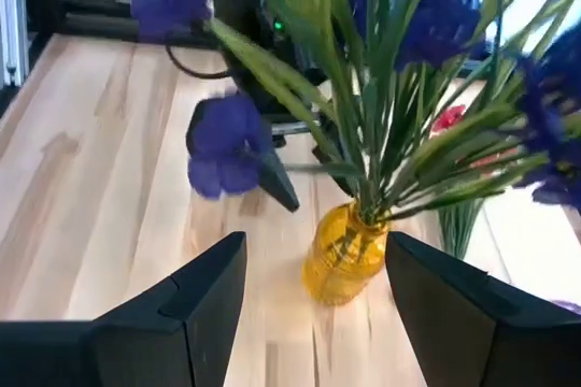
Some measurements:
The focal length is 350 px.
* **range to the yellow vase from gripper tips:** 16.2 cm
